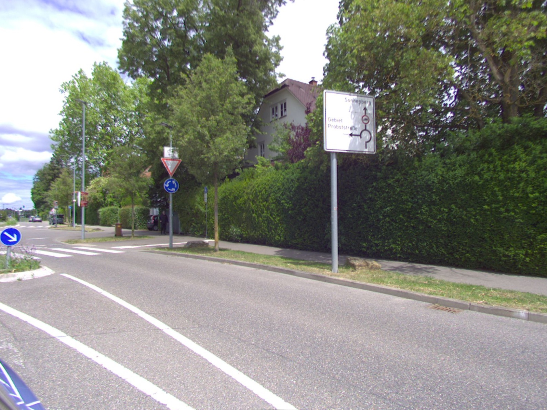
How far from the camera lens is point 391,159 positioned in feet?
39.2

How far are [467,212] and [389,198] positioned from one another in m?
2.47

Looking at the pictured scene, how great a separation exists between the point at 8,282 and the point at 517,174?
39.2 ft

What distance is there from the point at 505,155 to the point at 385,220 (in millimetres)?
3818

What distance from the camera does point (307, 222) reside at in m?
14.3

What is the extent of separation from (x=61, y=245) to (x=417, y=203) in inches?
668

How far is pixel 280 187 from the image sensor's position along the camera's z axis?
15.6 meters

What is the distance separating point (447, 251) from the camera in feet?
32.1

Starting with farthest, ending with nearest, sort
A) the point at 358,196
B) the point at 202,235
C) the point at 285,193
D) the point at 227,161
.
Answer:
the point at 202,235 → the point at 285,193 → the point at 227,161 → the point at 358,196

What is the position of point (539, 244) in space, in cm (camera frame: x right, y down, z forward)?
(636, 92, 810)

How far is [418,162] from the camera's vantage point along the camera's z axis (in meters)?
10.8

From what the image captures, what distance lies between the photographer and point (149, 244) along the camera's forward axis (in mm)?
18059

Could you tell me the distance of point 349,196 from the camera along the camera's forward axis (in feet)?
40.2

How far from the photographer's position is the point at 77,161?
2215 inches

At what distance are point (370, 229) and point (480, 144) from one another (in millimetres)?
4142

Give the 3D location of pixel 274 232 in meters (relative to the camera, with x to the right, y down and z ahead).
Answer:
(0.06, 1.22, 15.82)

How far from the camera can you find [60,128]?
48.7 metres

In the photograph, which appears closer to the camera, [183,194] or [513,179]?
[513,179]

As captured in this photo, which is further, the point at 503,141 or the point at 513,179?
the point at 503,141

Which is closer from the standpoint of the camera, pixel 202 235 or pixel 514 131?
pixel 514 131

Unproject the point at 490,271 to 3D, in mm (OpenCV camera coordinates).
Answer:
(5723, 1693, 8961)

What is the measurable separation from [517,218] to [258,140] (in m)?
21.7

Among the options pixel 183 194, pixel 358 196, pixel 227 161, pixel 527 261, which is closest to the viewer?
pixel 527 261
